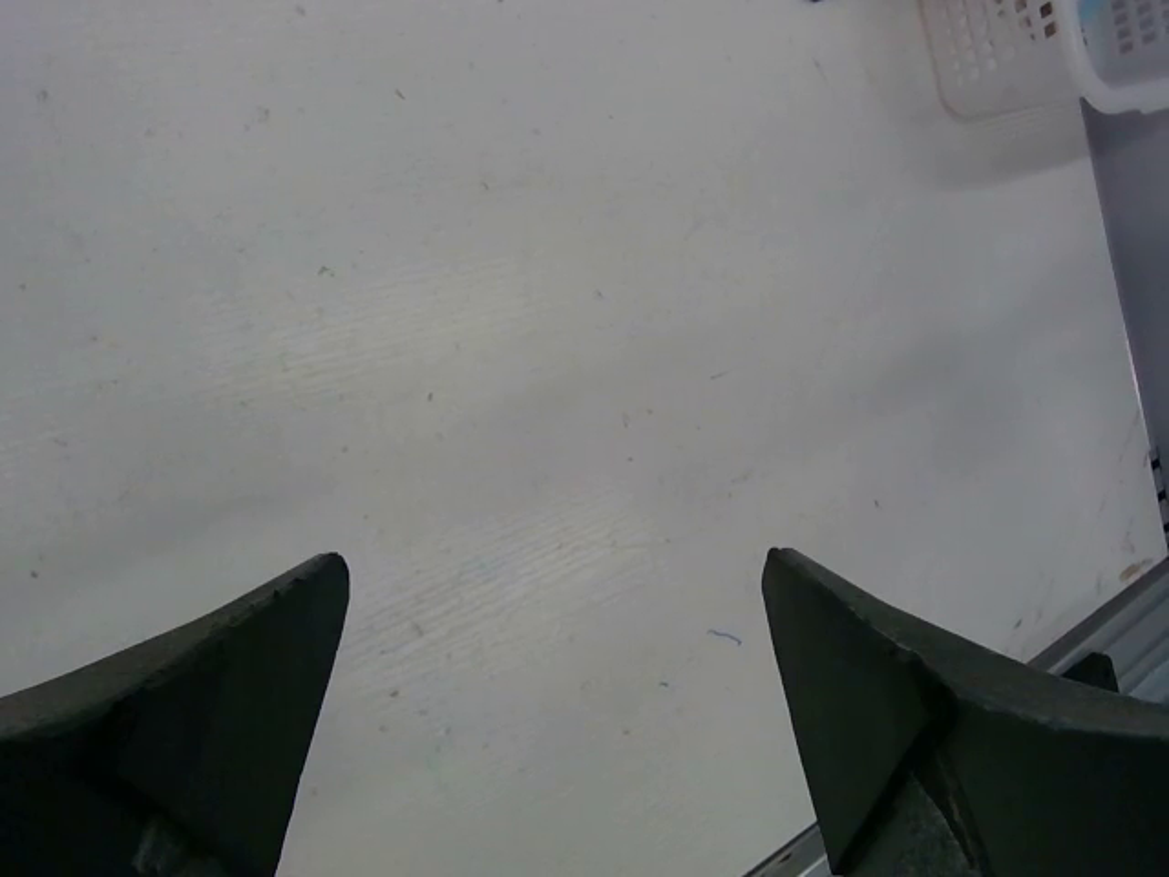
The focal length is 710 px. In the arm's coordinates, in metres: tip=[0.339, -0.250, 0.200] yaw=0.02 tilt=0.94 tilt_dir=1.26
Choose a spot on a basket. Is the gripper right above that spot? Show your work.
Basket: pixel (1009, 55)
Spot straight below the gripper: (400, 510)
Error right in the picture ≈ 0.329 m
Error up in the picture ≈ 0.259 m
Picture right, in the arm's axes = (cos(yaw), sin(yaw)) = (cos(0.02), sin(0.02)) = (1.000, 0.020)
Picture up, in the arm's axes = (-sin(yaw), cos(yaw)) = (-0.020, 1.000)
Move = error right × picture right + error up × picture up = 0.329 × (1.000, 0.020) + 0.259 × (-0.020, 1.000) = (0.324, 0.266) m
Goal = tip + move = (0.339, -0.250) + (0.324, 0.266) = (0.663, 0.016) m
Length of the move = √(0.324² + 0.266²) = 0.419 m
Lined up (within 0.02 m)? 0.419 ≥ 0.02, so no
